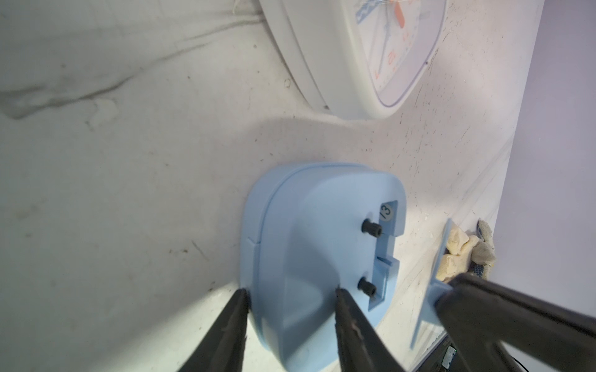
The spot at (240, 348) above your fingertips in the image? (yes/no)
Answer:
No
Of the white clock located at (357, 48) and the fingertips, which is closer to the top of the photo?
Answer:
The white clock located at (357, 48)
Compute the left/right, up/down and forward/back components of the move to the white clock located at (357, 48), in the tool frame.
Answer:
Right 2.3 cm, up 9.5 cm, forward 2.5 cm
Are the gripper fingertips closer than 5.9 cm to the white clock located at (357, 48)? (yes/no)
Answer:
No
